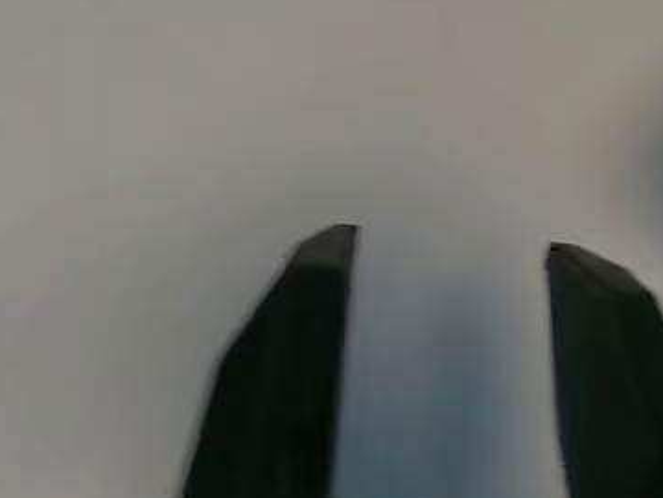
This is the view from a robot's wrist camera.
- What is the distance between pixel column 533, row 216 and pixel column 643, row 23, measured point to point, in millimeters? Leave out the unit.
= 65
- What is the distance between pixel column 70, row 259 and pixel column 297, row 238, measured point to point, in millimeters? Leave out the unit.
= 58
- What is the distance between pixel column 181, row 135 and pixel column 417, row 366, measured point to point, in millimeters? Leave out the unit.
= 88
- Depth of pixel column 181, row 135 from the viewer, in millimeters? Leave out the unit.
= 200
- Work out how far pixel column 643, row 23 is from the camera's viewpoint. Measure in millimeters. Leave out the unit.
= 189
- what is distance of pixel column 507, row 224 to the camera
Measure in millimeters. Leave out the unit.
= 176
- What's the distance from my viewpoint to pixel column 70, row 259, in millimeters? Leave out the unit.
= 192
